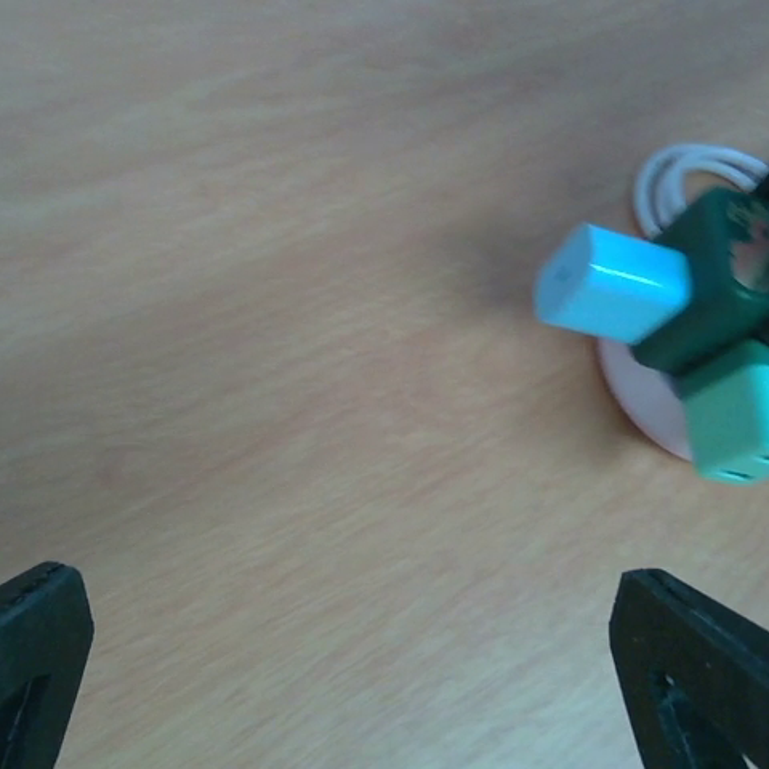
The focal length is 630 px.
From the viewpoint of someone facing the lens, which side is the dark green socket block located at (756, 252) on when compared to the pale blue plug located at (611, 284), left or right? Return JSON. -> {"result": "left"}
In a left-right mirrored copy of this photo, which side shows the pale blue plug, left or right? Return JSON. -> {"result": "left"}
